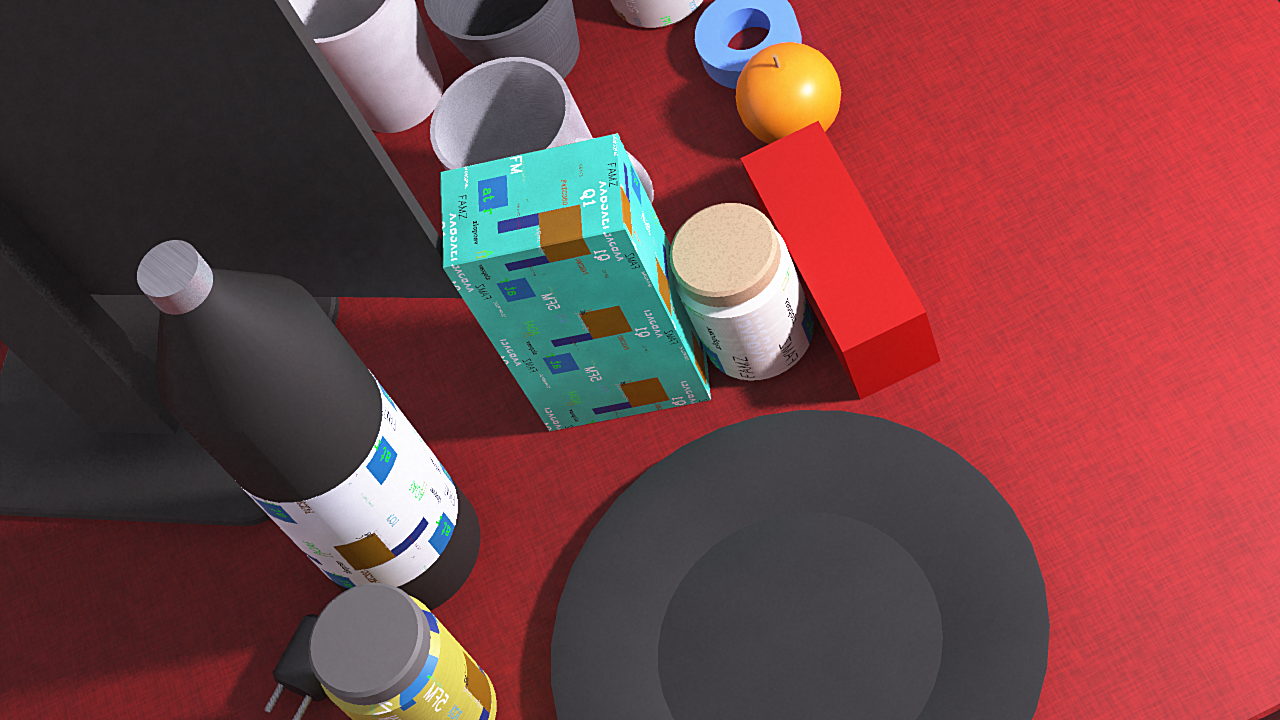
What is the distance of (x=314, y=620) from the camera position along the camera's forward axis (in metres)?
1.205

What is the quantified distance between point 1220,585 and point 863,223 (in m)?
0.274

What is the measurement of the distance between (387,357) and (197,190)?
241 millimetres

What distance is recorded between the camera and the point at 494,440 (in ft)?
4.140

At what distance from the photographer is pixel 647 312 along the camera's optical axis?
45.29 inches

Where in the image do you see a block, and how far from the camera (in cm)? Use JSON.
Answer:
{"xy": [842, 260], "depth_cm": 119.3}

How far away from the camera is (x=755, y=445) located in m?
1.199

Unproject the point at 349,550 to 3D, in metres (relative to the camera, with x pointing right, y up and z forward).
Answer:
(-0.153, -0.100, 1.141)

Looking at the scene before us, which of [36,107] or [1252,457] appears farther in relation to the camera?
[1252,457]

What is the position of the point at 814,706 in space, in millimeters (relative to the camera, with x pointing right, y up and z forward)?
(91, -180, 1127)

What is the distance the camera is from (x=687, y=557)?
118.6cm

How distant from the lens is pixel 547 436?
4.113ft

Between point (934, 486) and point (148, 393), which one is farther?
point (148, 393)

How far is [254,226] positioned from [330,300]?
0.213 m

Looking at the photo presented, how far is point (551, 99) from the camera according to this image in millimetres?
1277

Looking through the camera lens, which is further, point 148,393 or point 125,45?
point 148,393

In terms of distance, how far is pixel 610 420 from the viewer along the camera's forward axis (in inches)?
49.13

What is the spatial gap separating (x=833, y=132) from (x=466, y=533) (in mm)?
329
